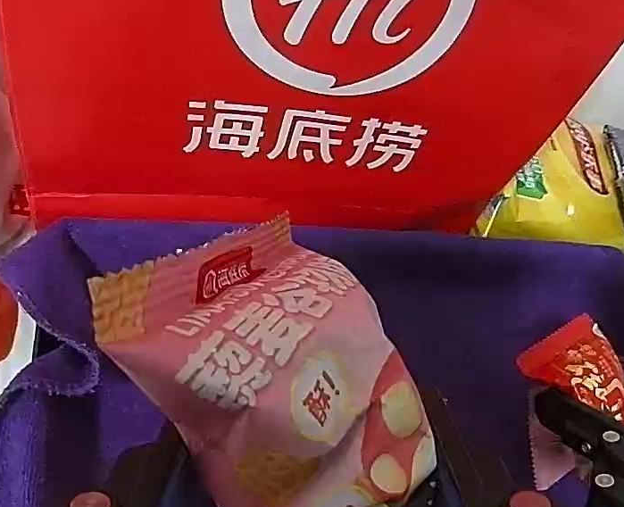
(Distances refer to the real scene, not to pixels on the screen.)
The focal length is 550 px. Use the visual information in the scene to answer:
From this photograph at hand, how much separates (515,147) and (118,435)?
21.0cm

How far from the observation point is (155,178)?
21.6cm

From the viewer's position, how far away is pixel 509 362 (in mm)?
276

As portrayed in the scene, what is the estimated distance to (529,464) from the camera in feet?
0.802

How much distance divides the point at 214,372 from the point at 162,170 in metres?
0.146

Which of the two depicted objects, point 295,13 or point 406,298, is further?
point 406,298

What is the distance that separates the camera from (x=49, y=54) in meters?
0.155

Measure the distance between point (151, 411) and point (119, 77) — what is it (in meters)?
0.133

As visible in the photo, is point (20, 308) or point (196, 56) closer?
point (196, 56)

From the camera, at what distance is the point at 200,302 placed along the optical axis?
0.308 ft

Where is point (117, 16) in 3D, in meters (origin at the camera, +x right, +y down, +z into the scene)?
(-0.060, -0.073, 0.150)

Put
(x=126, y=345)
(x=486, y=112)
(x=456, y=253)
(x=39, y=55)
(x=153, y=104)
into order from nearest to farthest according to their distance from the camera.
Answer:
(x=126, y=345)
(x=39, y=55)
(x=153, y=104)
(x=486, y=112)
(x=456, y=253)

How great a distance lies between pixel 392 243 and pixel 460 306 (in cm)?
5.6

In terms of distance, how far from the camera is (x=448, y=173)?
239 mm

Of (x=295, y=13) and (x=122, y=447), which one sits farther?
(x=122, y=447)

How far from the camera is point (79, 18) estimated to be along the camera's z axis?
0.483 feet

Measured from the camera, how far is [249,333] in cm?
9.0

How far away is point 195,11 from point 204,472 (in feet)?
0.435

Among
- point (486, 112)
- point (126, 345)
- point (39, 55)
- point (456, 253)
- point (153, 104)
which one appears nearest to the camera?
point (126, 345)

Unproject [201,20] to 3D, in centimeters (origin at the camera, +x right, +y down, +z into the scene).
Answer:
(-3.5, -7.3, 15.9)

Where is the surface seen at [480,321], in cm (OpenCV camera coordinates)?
(9.1, 3.6, 28.4)

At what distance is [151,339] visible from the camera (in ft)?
0.279

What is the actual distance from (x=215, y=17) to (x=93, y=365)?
0.130 meters
